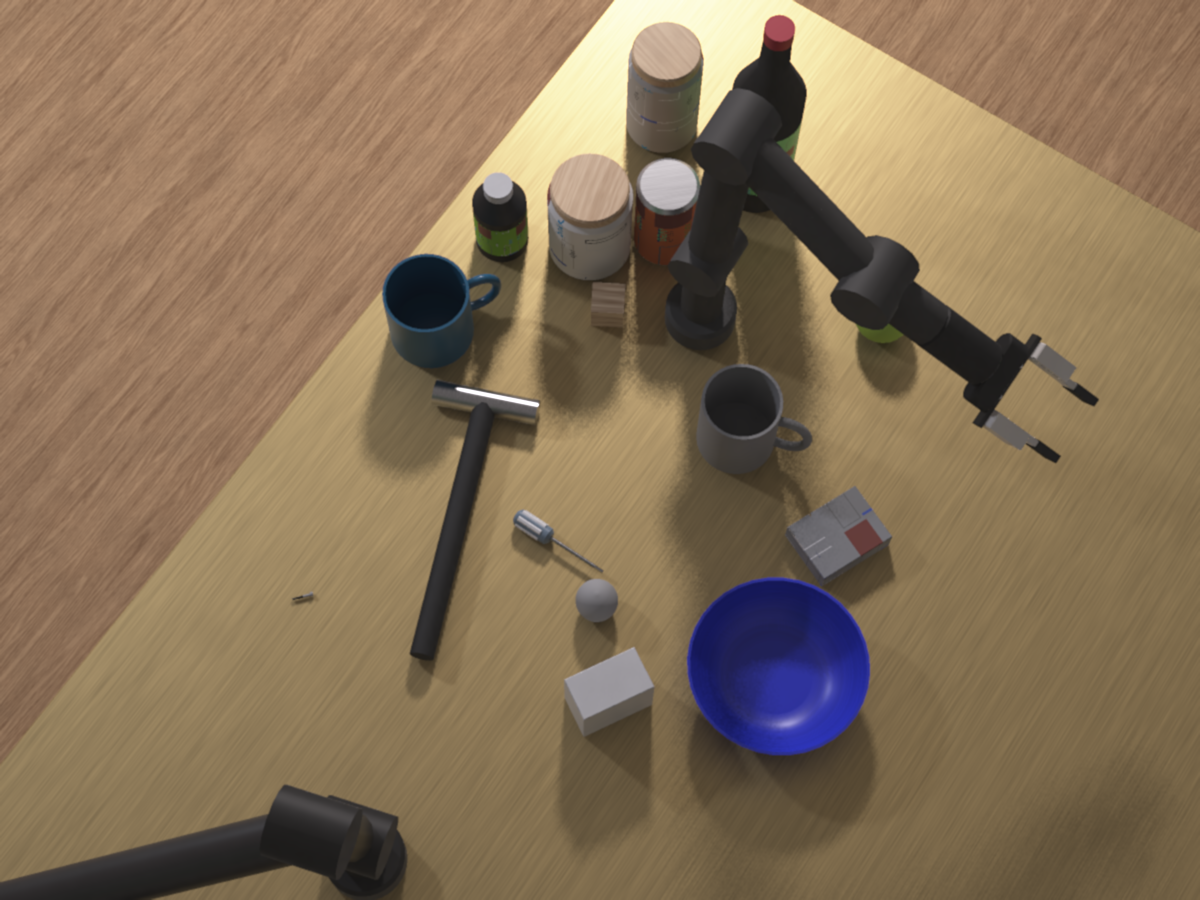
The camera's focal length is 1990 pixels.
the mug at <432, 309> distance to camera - 2.12 m
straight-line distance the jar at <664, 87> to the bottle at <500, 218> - 0.22 m
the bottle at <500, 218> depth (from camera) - 2.06 m
